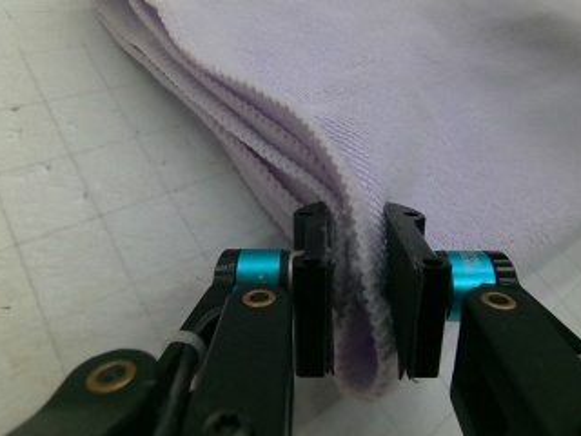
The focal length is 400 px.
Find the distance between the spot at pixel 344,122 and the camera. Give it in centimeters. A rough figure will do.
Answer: The distance between the lens and the spot at pixel 344,122 is 16 cm.
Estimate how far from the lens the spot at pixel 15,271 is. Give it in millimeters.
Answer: The distance from the camera to the spot at pixel 15,271 is 100 mm.
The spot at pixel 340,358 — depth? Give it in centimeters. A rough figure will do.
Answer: Seen from the camera, the spot at pixel 340,358 lies at a depth of 9 cm.
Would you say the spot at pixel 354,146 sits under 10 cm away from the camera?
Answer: No
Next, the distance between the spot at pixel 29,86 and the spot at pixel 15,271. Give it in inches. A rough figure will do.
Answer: The straight-line distance between the spot at pixel 29,86 and the spot at pixel 15,271 is 3 in.
